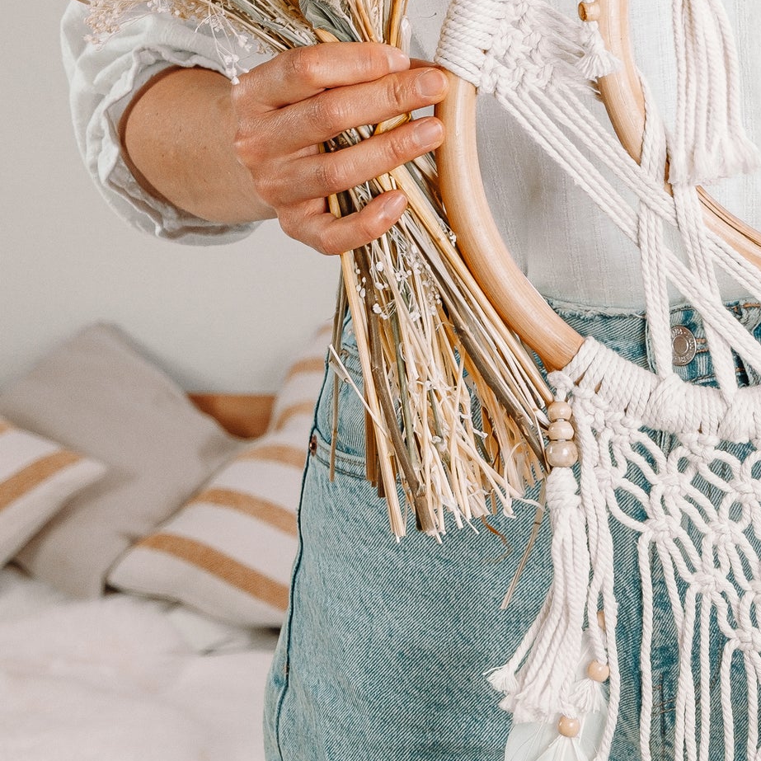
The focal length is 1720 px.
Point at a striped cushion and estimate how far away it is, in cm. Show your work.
Position in the image: (237, 519)
Edges: (187, 604), (328, 328)
Span in the image = sqrt((328 - 187)^2 + (604 - 328)^2) = 310 px
Actual span: about 30.8 cm
Depth = focal length * actual span / span in the image = 1720 * 30.8 / 310 = 170.9 cm
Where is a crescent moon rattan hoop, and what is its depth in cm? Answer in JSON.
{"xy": [628, 124], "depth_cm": 73.7}
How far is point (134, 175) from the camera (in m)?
0.905
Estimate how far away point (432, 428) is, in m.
0.752
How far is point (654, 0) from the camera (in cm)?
80.3
